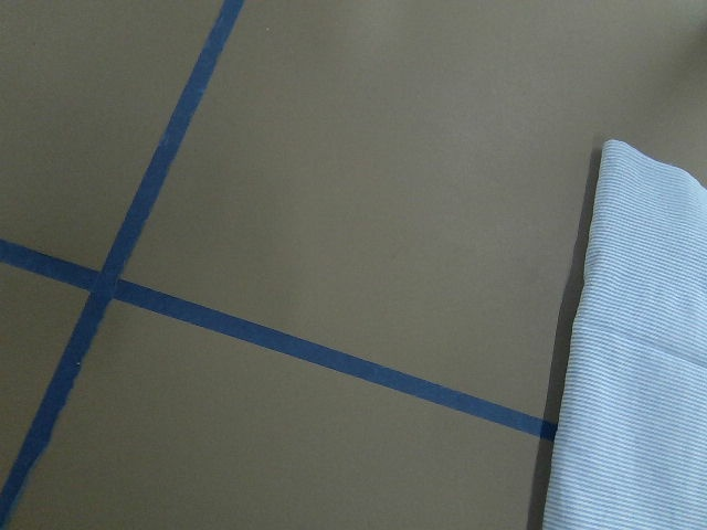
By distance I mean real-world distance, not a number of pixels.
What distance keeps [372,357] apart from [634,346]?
6.61 inches

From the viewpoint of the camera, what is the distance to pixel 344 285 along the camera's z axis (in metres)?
0.278

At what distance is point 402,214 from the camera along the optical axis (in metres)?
0.296

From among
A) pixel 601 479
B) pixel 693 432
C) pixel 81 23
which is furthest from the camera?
pixel 693 432

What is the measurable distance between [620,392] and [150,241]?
27.8 cm

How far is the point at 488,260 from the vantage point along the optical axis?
12.05 inches

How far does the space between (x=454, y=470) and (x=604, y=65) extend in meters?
0.297

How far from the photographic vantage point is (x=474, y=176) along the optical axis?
315 millimetres

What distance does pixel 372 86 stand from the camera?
30.8cm

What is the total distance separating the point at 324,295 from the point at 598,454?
18.0cm

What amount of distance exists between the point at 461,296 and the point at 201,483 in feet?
0.547

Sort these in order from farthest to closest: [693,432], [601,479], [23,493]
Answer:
[693,432] → [601,479] → [23,493]

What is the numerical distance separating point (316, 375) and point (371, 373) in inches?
1.17

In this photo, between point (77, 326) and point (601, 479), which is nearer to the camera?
point (77, 326)

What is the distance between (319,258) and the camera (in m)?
0.277

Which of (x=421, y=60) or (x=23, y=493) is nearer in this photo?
(x=23, y=493)

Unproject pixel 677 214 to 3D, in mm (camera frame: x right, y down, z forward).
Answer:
(220, -36, 348)

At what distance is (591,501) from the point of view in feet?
0.935

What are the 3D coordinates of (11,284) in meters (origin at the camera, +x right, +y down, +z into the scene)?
(-0.156, 0.007, 0.234)

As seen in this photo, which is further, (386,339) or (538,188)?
(538,188)

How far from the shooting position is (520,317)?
304 millimetres

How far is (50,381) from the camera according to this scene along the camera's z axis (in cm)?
23.0

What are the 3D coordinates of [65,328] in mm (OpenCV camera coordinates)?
(-133, 28, 236)
